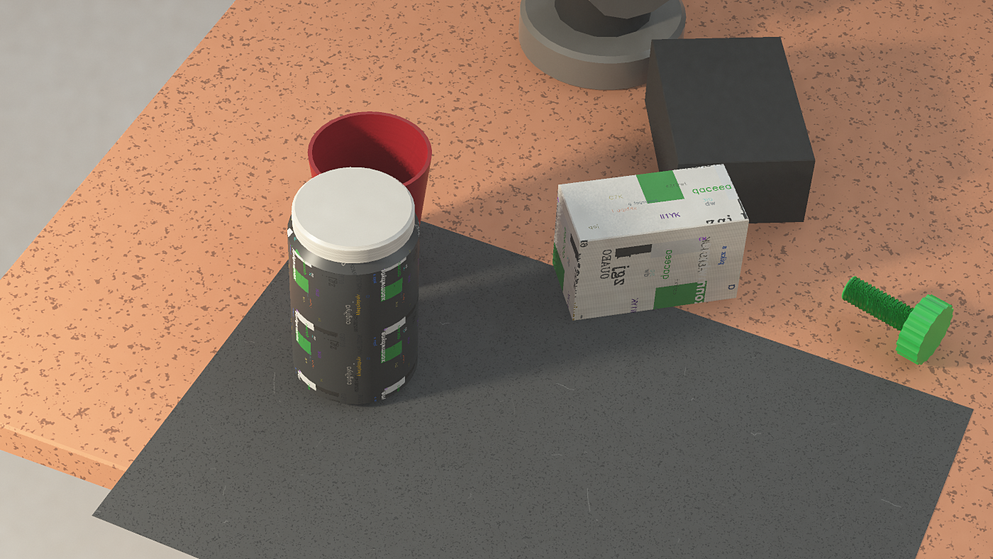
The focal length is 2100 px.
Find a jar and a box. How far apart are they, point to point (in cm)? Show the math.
Jar: pixel (354, 285), depth ≈ 134.9 cm
Box: pixel (648, 241), depth ≈ 146.2 cm
Difference in the image plane ≈ 20.0 cm
Depth difference = 146.2 - 134.9 = 11.3 cm
Straight-line distance = √(difference in the image plane² + depth difference²) = √(20.0² + 11.3²) = 23.0 cm
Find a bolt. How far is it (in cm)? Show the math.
Position in the image: (911, 322)
Edges: (846, 285), (941, 339)
Size in pixels = √((941 - 846)² + (339 - 285)²) = 109 px
Physical size ≈ 7.6 cm
Depth = focal length · physical size / size in pixels = 2100 · 7.6 / 109 = 146.4 cm
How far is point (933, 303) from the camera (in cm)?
146.1
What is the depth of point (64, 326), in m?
1.48
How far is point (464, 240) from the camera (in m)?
1.56
